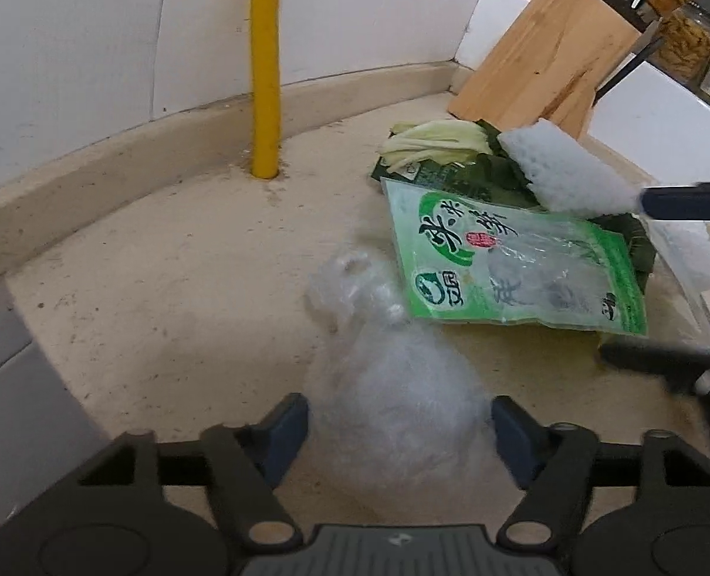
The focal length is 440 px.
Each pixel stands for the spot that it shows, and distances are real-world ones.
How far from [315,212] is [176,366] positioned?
13.6 cm

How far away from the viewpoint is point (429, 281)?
18.6cm

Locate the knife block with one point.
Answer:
(547, 48)

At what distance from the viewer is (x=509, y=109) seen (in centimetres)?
41.7

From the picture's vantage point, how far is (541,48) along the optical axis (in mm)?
363

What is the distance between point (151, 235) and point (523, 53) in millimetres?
383

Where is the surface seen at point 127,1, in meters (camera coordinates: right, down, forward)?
(-0.117, -0.142, 0.162)

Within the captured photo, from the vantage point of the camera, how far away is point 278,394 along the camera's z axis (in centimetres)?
17.7

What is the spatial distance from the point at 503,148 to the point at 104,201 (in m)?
0.235

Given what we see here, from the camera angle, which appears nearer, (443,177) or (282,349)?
(282,349)

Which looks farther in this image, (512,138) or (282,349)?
(512,138)

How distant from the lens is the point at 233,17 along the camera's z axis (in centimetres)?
22.5

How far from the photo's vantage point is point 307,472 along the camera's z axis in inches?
6.08

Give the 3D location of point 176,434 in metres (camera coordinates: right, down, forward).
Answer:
(-0.070, 0.055, 0.152)

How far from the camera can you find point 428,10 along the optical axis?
0.391 meters

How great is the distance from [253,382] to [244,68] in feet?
0.677

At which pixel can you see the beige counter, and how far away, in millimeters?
[160, 305], 192 millimeters

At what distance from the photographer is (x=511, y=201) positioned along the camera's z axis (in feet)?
0.803

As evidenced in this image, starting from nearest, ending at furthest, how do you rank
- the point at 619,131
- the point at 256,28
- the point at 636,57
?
the point at 256,28
the point at 636,57
the point at 619,131

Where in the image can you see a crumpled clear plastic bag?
(389, 394)
